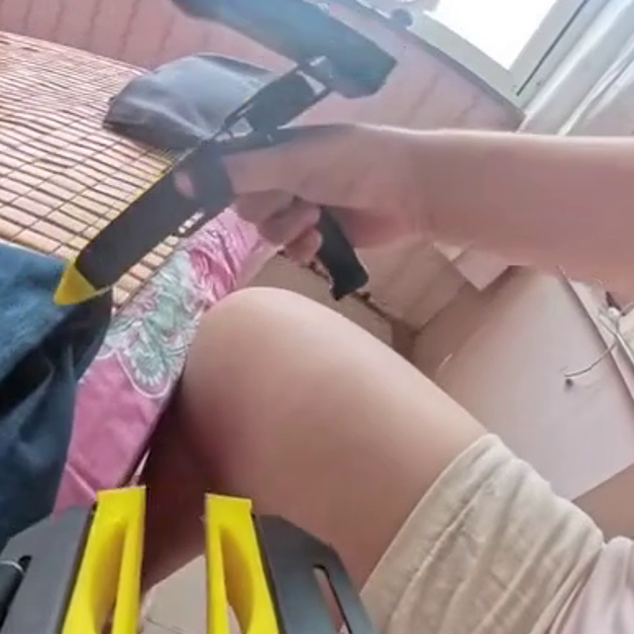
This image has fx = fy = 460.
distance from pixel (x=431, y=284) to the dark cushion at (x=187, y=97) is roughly one hundred fifty-three centimetres
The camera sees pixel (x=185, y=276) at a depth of fifty-five centimetres.
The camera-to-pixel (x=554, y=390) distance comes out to one hundred thirty centimetres.
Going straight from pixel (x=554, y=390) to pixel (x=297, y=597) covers one hundred forty-one centimetres.
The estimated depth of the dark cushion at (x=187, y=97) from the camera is eighty centimetres.
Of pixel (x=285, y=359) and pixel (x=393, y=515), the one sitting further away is pixel (x=285, y=359).
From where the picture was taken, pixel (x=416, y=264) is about two hundred eight centimetres away.
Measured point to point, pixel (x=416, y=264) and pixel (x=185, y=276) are one hundred sixty-five centimetres apart.
